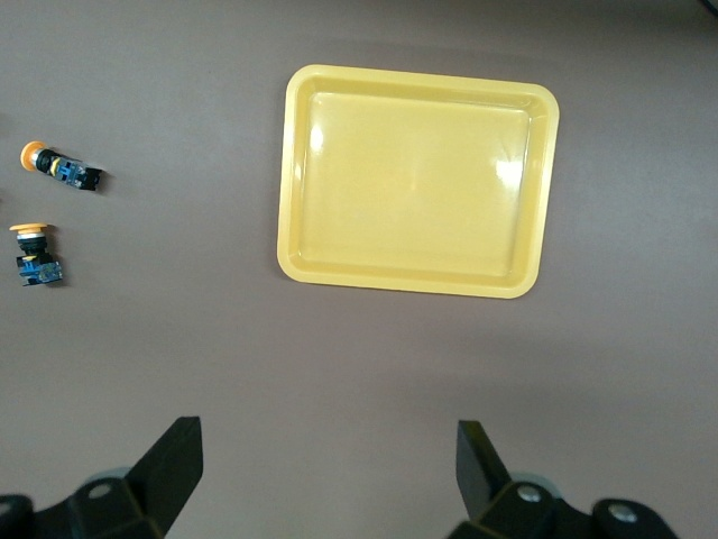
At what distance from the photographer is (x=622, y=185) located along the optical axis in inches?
22.16

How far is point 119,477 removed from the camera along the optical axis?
111 millimetres

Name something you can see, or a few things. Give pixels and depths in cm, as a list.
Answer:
- yellow tray (414, 75): 52.4 cm

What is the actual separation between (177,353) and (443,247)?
0.390 meters

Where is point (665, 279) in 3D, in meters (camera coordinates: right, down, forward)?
(0.409, 0.010, 0.578)

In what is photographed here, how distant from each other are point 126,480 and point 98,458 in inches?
24.88

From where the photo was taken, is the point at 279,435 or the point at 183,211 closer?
the point at 183,211

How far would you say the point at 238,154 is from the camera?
0.561 meters

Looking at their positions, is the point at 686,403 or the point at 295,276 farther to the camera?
the point at 686,403

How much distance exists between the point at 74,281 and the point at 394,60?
1.689 ft

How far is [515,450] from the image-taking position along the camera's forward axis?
0.607 metres

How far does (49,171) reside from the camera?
0.534 meters

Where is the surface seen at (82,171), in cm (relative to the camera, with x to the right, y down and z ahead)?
(-34.7, -12.4, 53.4)

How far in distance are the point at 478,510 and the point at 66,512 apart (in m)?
0.104

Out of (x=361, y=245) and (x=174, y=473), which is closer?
(x=174, y=473)

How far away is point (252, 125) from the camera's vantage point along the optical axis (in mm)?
556

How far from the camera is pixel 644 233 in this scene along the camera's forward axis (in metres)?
0.571

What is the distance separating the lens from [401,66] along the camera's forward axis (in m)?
0.546
